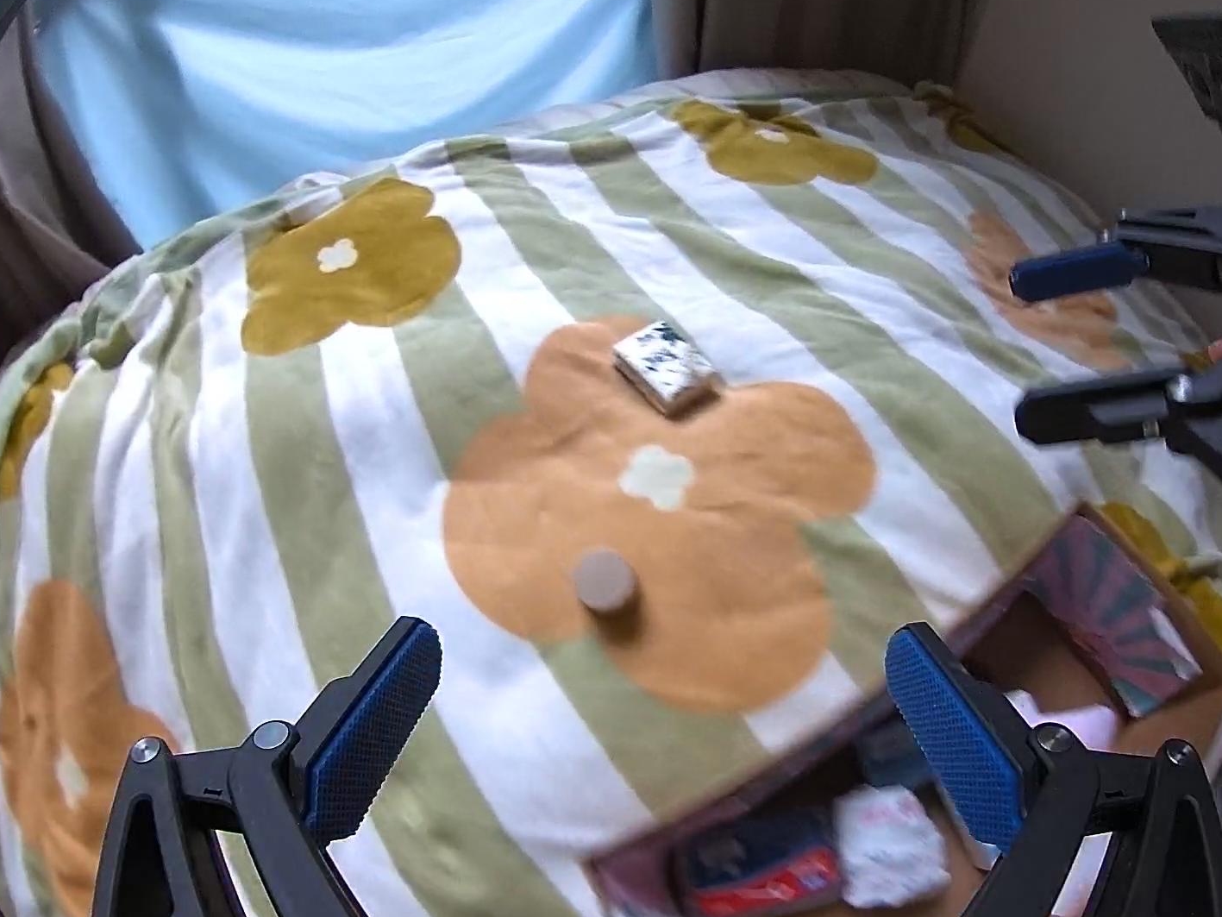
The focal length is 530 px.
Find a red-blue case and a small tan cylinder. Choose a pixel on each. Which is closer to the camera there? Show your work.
Red-blue case: at (765, 881), depth ≈ 21.2 cm
Small tan cylinder: at (606, 589), depth ≈ 29.2 cm
Comparison: 21.2 < 29.2
Closer: red-blue case
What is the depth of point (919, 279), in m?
0.456
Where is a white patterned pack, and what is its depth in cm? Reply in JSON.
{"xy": [888, 848], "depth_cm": 19.6}
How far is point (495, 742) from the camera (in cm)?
25.6
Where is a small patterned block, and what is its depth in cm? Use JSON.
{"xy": [665, 367], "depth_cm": 37.9}
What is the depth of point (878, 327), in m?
0.418
